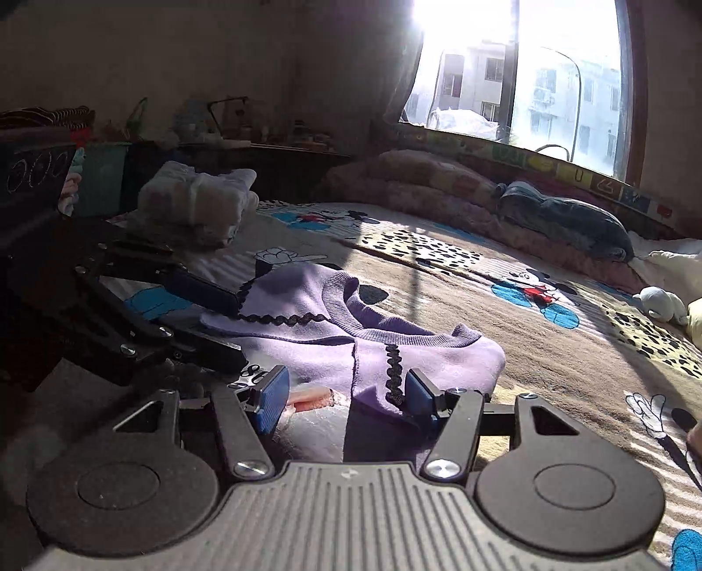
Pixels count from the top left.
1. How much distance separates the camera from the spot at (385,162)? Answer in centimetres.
About 138.8 centimetres
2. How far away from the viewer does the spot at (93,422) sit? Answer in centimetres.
About 16.5 centimetres
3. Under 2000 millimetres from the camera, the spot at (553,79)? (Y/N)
Y
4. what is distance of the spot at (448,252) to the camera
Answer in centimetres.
About 76.9 centimetres
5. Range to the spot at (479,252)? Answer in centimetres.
About 83.0 centimetres
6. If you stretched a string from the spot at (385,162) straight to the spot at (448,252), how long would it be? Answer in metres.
About 0.801 metres
